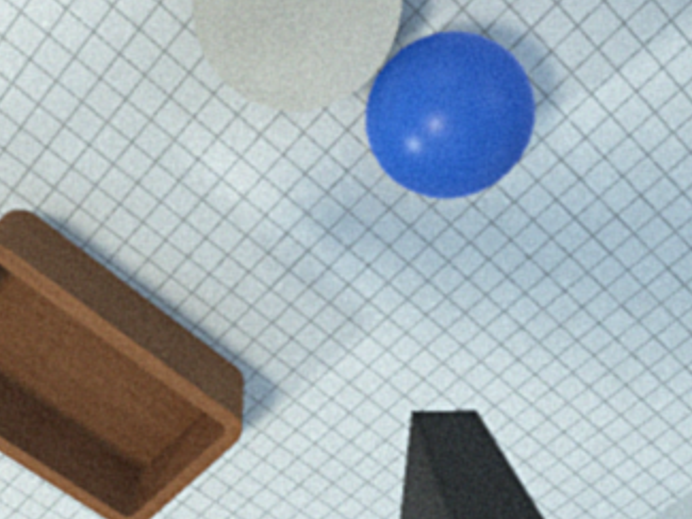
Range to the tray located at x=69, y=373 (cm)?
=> It's roughly 22.5 centimetres from the lens.
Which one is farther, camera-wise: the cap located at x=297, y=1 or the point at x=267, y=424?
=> The point at x=267, y=424 is further.
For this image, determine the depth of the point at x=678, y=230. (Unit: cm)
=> I'd estimate 23.1 centimetres.
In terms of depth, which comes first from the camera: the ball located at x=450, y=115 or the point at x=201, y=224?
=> The ball located at x=450, y=115, it seems.
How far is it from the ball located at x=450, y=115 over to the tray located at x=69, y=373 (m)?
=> My estimate is 0.151 metres.
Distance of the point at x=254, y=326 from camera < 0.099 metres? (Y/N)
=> N
